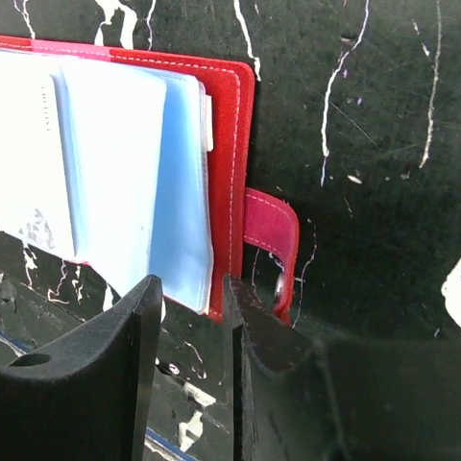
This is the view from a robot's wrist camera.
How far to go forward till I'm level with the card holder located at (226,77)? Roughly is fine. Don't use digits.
four centimetres
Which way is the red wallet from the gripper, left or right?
right
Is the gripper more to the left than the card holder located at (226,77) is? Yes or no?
yes
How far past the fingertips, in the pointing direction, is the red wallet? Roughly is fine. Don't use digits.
two centimetres
